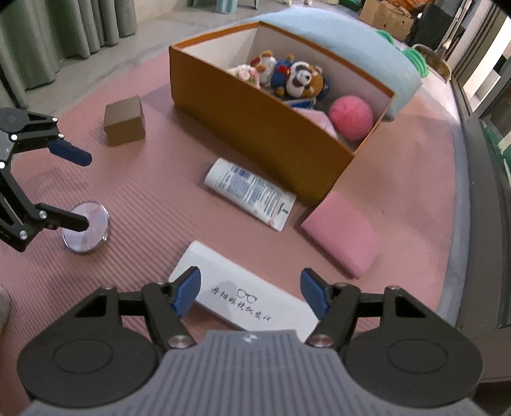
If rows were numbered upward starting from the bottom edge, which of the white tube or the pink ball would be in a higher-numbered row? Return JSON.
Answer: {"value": "the pink ball"}
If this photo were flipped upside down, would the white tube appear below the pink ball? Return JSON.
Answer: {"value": "no"}
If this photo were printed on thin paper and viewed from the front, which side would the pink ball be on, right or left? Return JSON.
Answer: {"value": "right"}
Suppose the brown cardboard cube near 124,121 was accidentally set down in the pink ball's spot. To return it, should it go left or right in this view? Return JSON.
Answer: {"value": "left"}
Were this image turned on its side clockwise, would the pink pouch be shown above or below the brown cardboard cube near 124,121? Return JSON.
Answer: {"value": "below"}
